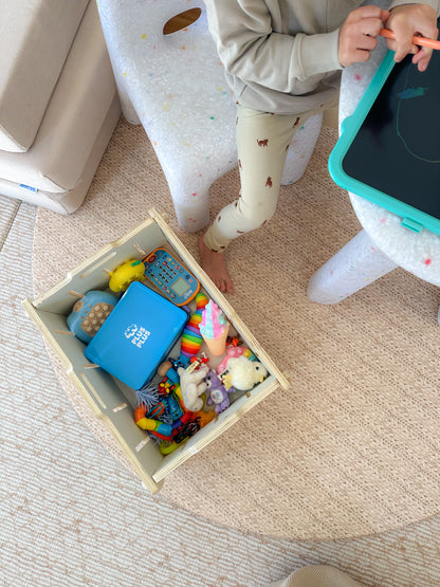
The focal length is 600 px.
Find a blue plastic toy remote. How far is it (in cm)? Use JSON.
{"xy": [170, 277], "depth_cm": 132.5}
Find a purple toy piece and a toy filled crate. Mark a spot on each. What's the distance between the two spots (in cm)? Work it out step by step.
Purple toy piece: at (217, 391), depth ≈ 127.5 cm
Toy filled crate: at (114, 387), depth ≈ 129.6 cm
Gap across the image ≈ 22.0 cm
Depth gap = 129.6 - 127.5 = 2.1 cm
Total distance = √(gap across the image² + depth gap²) = √(22.0² + 2.1²) = 22.1 cm
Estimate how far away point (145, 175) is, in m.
1.514
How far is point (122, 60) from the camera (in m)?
1.170
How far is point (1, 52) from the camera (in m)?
1.100
